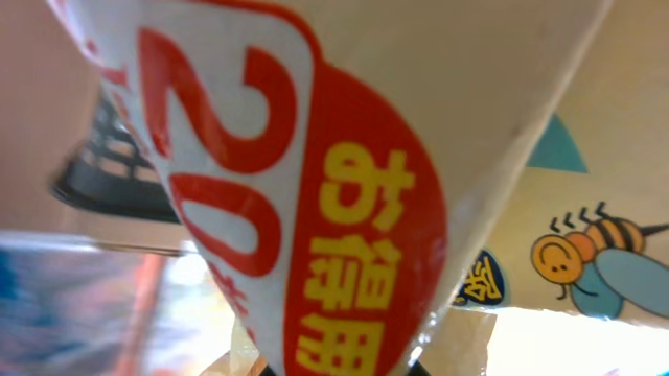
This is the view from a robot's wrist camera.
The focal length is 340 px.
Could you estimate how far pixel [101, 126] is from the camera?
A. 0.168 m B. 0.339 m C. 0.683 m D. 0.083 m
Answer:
B. 0.339 m
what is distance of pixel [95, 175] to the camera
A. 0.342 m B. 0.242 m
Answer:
A. 0.342 m
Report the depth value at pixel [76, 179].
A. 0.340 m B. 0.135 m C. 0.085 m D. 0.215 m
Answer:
A. 0.340 m
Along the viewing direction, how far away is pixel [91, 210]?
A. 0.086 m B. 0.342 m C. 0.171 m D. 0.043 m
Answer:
B. 0.342 m
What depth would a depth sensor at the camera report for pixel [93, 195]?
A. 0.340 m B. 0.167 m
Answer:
A. 0.340 m
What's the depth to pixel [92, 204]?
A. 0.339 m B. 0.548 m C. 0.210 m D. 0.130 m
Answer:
A. 0.339 m
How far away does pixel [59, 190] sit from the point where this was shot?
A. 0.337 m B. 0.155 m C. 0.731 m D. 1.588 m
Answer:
A. 0.337 m
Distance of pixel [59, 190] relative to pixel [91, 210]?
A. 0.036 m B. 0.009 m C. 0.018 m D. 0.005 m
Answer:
A. 0.036 m
